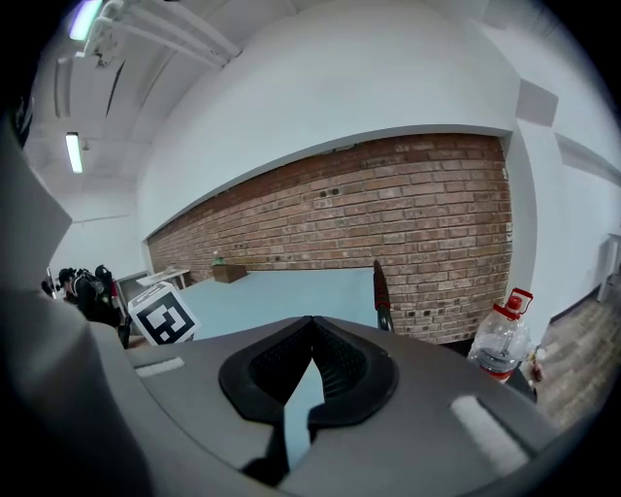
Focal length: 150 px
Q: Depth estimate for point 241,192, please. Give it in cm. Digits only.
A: 98.8
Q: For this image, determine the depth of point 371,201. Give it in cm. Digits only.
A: 71.0
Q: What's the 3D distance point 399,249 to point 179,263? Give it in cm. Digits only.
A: 251.6
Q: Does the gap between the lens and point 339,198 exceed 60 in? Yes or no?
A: No.
